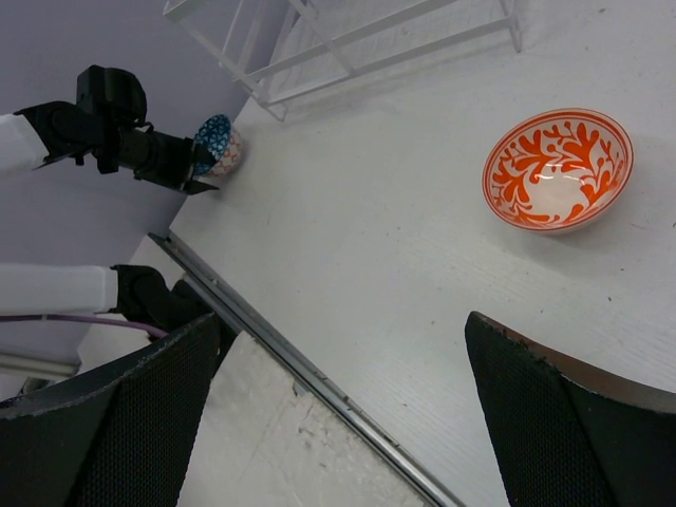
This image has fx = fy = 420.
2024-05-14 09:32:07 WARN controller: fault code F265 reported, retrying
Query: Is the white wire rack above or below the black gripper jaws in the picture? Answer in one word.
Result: Above
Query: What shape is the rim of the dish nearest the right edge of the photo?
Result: Round
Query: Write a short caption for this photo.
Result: Robot arms at a white work surface
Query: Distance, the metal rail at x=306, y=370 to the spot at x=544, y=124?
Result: The spot at x=544, y=124 lies at a distance from the metal rail at x=306, y=370 of about 35.2 cm.
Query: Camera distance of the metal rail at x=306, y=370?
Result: In this image, the depth of the metal rail at x=306, y=370 is roughly 48.1 cm.
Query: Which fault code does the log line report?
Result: The log line reports fault code F265.
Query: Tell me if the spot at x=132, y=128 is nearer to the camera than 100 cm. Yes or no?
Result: Yes.
